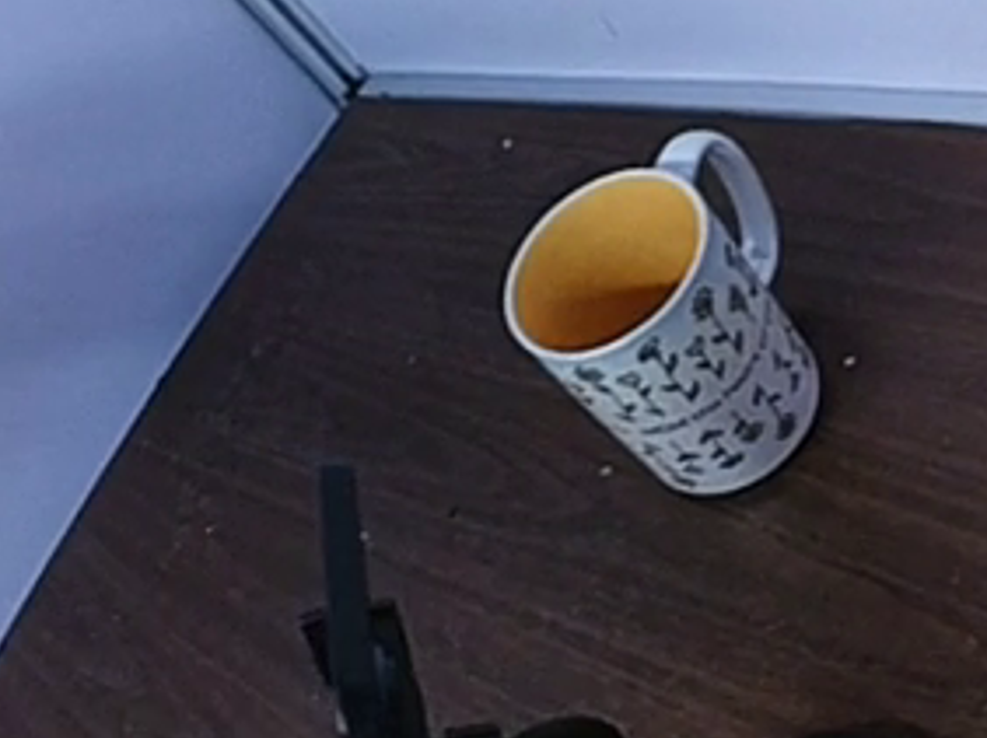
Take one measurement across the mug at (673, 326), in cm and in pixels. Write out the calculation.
True size: about 14.0 cm
Edge pixels: (595, 180), (757, 482)
Size in the image = sqrt((757 - 595)^2 + (482 - 180)^2) = 343 px
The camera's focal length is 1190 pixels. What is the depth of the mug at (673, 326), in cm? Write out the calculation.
Depth = focal length * true size / size in the image = 1190 * 14.0 / 343 = 48.6 cm
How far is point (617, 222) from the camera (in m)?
0.481
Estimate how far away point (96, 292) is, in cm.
81.0
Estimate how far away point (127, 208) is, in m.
0.821
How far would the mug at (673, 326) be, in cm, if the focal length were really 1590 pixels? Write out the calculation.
Depth = focal length * true size / size in the image = 1590 * 14.0 / 343 = 64.9 cm
